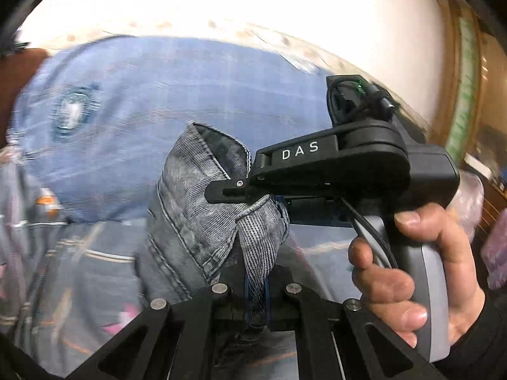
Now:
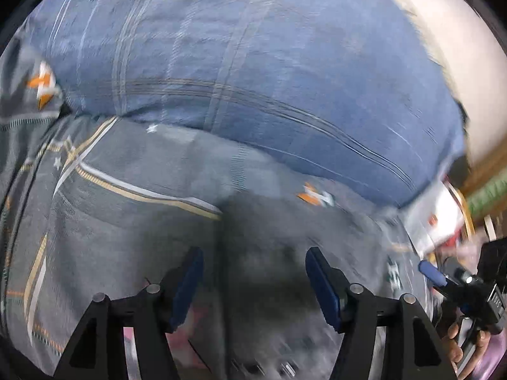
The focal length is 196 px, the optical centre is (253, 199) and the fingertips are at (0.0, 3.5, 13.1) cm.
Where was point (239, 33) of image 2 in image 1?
[153, 146]
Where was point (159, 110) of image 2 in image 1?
[126, 210]
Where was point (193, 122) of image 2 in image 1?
[145, 213]
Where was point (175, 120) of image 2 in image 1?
[135, 214]
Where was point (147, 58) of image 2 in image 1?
[110, 178]
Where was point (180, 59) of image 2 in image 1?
[128, 174]
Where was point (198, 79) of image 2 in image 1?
[141, 184]
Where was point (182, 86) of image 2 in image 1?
[134, 192]
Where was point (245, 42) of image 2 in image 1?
[158, 150]
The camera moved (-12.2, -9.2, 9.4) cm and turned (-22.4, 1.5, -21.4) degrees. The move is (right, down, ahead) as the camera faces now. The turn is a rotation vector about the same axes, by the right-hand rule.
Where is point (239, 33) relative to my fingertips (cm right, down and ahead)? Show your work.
Match in image 1: (153, 146)
Lens distortion: too large to triangulate
Depth: about 18.1 cm
Right of the camera: about -1.7 cm
Down from the camera: about -21.1 cm
From the fingertips = (right, down, depth) - fingertips = (-1.7, -21.1, 18.1) - (0.0, 3.5, 13.1) = (-1.7, -24.6, 5.0) cm
Would closing now pinch that exact spot? no
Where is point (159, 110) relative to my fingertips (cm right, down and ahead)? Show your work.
Match in image 1: (126, 210)
Lens distortion: too large to triangulate
Depth: about 23.2 cm
Right of the camera: about -13.1 cm
Down from the camera: about -12.5 cm
From the fingertips = (right, down, depth) - fingertips = (-13.1, -12.5, 23.2) - (0.0, 3.5, 13.1) = (-13.1, -16.0, 10.1) cm
Would closing now pinch that exact spot? no
